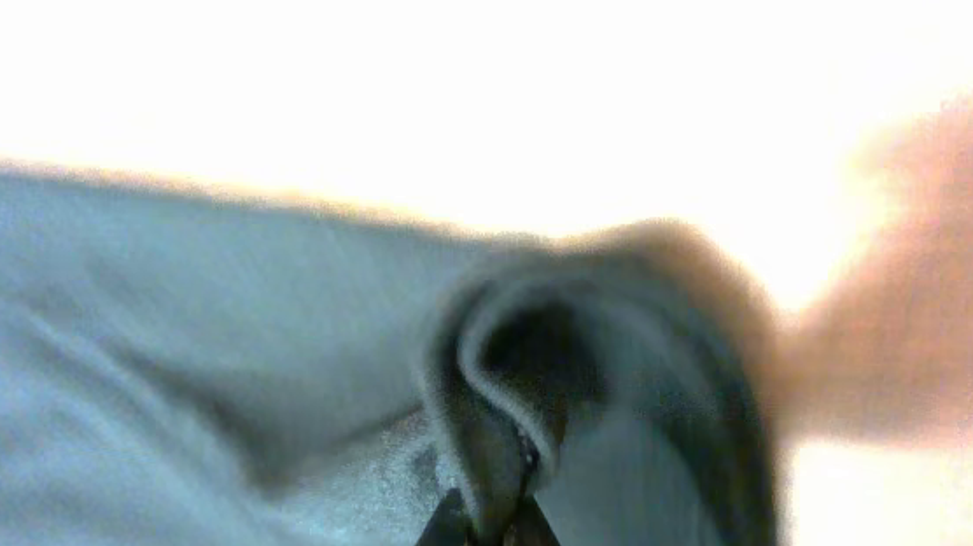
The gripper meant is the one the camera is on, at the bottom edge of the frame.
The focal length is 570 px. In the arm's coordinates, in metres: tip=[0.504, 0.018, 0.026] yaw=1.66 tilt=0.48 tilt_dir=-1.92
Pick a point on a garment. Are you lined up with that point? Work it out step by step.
Garment: at (205, 401)
Where the gripper would land: (542, 453)
Error right in the picture ~ -0.113 m
Error up in the picture ~ -0.012 m (measured parallel to the ground, though from here the point appears above the landing spot)
Picture right, in the arm's axes = (cos(yaw), sin(yaw)) = (cos(1.66), sin(1.66)) = (-0.089, 0.996)
Picture up, in the arm's axes = (-sin(yaw), cos(yaw)) = (-0.996, -0.089)
Move = error right * picture right + error up * picture up = -0.113 * (-0.089, 0.996) + (-0.012) * (-0.996, -0.089) = (0.022, -0.111) m
Goal = tip + move = (0.504, 0.018) + (0.022, -0.111) = (0.526, -0.093) m
Distance to move = sqrt(0.022**2 + (-0.111)**2) = 0.113 m
Lined up (within 0.02 m)? 0.113 >= 0.02, so no
